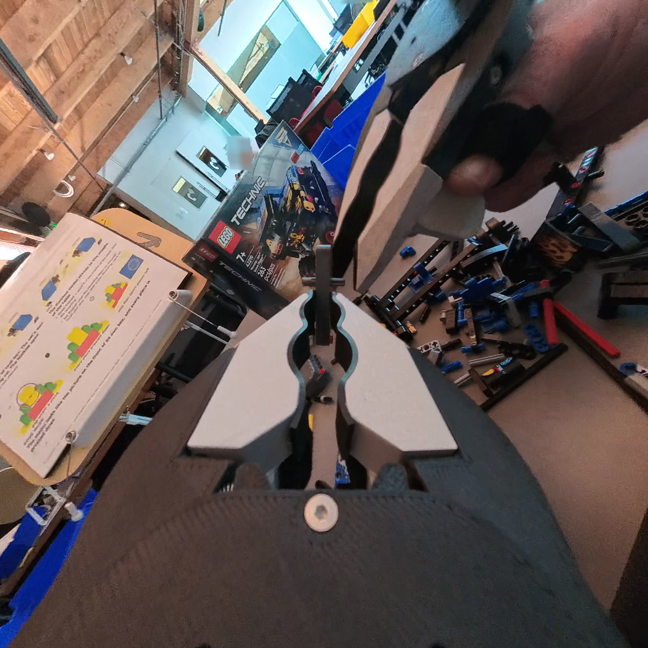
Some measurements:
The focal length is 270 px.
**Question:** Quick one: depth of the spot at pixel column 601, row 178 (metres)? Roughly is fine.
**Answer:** 0.21

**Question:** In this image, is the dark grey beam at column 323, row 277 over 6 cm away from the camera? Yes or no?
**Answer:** yes

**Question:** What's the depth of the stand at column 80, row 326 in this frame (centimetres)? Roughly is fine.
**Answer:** 35

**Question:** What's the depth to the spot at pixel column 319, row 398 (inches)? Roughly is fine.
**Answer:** 12

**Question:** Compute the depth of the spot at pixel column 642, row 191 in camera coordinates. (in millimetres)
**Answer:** 182

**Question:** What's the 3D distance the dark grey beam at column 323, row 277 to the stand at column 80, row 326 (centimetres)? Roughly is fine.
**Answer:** 38

